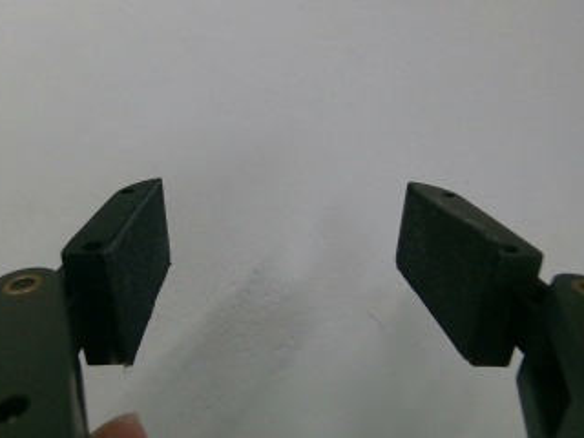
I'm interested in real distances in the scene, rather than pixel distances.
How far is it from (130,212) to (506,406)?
0.118 metres

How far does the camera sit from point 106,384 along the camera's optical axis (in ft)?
0.398

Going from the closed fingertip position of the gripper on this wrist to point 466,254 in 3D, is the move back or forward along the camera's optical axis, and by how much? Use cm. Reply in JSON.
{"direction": "back", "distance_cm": 2.2}

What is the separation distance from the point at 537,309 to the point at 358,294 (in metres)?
0.068

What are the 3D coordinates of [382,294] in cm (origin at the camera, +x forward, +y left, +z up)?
(13.8, -3.0, -2.6)

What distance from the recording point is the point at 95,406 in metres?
0.118

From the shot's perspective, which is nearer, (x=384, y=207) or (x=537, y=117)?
(x=384, y=207)

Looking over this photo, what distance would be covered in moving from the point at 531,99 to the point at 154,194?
17.5cm

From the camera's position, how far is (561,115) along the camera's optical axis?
0.597 ft

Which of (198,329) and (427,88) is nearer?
(198,329)

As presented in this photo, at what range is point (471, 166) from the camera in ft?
0.548

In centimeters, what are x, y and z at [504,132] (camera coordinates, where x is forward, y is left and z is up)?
(17.7, -9.0, 3.7)

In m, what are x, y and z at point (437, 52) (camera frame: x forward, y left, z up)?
(0.205, -0.072, 0.084)

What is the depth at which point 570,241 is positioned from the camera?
14.9 cm

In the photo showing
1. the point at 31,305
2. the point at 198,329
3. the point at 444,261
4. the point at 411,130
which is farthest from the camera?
the point at 411,130

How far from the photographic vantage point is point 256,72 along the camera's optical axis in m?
0.198

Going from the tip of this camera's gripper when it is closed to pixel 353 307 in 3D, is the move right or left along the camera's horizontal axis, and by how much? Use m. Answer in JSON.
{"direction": "right", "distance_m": 0.025}

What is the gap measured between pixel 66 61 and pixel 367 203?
178 millimetres

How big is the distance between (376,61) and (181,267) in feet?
0.459

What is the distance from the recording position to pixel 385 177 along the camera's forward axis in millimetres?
164

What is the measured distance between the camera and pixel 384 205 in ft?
0.516

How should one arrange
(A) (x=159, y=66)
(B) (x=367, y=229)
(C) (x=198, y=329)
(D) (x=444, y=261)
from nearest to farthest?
1. (D) (x=444, y=261)
2. (C) (x=198, y=329)
3. (B) (x=367, y=229)
4. (A) (x=159, y=66)

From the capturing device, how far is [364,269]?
0.143 m

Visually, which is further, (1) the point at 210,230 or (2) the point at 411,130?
(2) the point at 411,130

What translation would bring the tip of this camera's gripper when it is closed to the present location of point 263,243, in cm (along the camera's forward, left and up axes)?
(4.0, 0.6, -1.4)

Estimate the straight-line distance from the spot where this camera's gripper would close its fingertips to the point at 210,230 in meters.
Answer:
0.051

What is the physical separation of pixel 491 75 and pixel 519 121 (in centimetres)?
3.0
